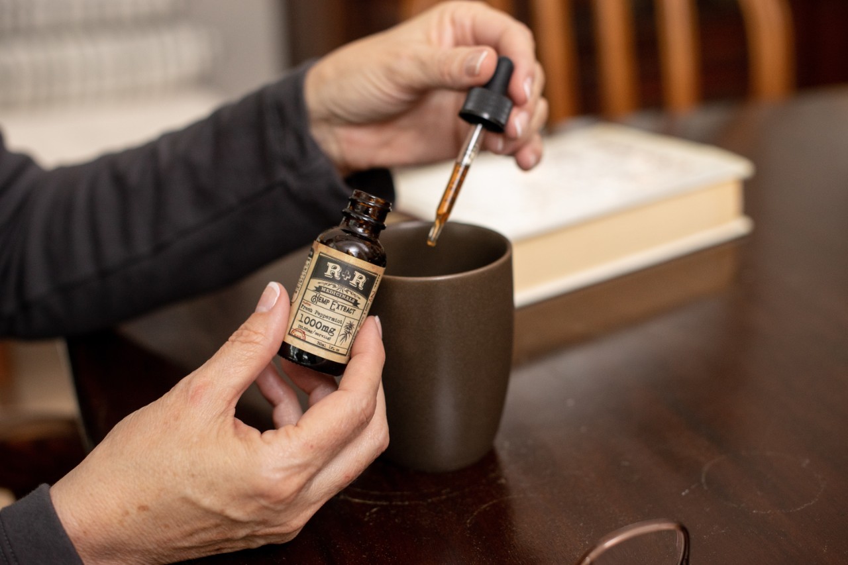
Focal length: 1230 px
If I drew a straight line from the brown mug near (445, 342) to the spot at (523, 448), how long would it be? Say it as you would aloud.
eight centimetres

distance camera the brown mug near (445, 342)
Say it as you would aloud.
fifty-four centimetres

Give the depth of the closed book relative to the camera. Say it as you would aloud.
seventy-four centimetres

